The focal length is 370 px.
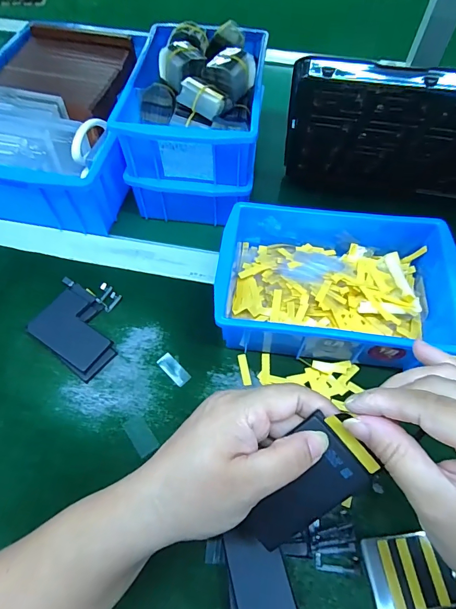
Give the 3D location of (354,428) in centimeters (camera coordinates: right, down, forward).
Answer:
(6.6, 6.5, 19.6)

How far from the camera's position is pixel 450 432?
164 millimetres

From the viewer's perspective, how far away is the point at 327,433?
210 millimetres

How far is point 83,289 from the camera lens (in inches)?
14.84

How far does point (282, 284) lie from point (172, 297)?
11.0cm

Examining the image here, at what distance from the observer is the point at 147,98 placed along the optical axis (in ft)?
1.231

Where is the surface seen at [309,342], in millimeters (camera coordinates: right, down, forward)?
(76, 36, 350)

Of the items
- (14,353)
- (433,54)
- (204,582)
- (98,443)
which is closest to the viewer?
(204,582)

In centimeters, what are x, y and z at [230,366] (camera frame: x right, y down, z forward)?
(0.3, 5.7, 34.0)

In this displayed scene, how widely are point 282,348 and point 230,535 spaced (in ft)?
0.516

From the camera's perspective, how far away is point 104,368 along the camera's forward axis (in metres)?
0.338

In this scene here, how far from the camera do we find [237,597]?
0.786 feet

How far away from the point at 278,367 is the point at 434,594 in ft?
0.612

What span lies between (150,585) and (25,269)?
12.08 inches

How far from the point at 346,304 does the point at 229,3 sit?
0.712 meters

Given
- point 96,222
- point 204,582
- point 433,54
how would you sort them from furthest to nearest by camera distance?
point 433,54 > point 96,222 > point 204,582

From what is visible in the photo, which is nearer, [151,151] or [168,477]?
[168,477]

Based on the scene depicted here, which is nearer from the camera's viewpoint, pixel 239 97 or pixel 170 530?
pixel 170 530

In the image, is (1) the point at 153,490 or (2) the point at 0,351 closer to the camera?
(1) the point at 153,490

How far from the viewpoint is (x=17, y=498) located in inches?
11.24

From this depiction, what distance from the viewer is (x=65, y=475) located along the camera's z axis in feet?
0.959

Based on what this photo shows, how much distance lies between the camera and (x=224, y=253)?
1.078 ft

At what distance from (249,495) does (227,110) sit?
0.335 meters
